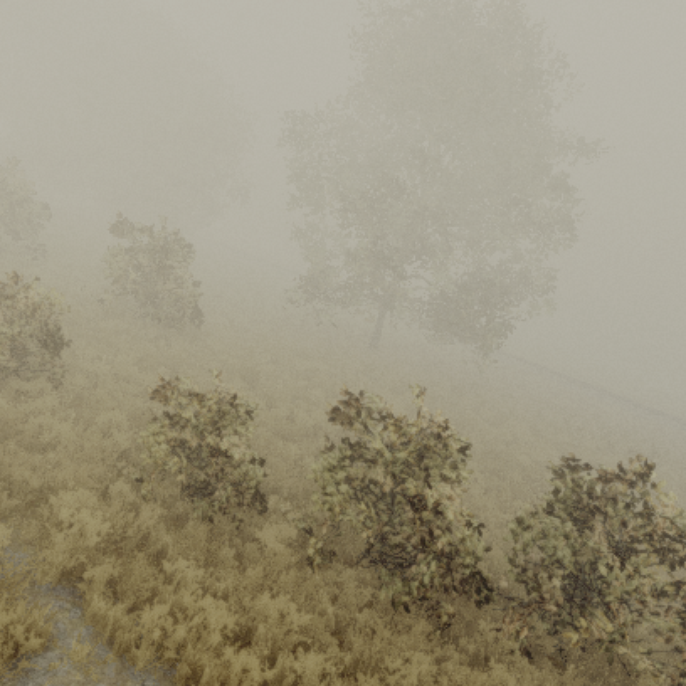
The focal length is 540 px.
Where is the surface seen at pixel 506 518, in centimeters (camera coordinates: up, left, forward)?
(-367, -349, 1207)

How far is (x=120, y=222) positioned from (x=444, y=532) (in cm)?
1344

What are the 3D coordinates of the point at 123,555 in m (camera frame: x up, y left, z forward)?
(-2.51, 2.65, 6.74)

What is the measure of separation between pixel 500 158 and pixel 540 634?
20945mm

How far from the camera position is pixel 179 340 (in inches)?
636

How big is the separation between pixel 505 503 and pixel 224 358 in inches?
334

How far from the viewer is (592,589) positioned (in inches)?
313

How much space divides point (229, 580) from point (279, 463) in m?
3.84

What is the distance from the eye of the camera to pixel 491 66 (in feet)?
71.0

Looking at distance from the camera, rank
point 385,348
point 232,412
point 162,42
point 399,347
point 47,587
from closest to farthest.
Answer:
point 47,587 → point 232,412 → point 385,348 → point 399,347 → point 162,42

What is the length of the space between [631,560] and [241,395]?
594cm

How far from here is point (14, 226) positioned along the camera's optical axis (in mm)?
19403

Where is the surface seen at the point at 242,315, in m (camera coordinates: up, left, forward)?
(1.30, 4.35, 23.19)

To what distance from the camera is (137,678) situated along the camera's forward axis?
18.4ft

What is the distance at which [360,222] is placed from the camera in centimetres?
2429

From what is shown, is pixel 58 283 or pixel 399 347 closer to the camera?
pixel 58 283

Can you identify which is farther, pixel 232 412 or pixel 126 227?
pixel 126 227

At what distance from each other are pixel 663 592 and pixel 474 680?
301 centimetres

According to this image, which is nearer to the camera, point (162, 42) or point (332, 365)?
point (332, 365)

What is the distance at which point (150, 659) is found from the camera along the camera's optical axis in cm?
571

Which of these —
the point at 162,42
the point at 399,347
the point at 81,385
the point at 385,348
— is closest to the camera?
the point at 81,385

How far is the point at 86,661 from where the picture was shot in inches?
218
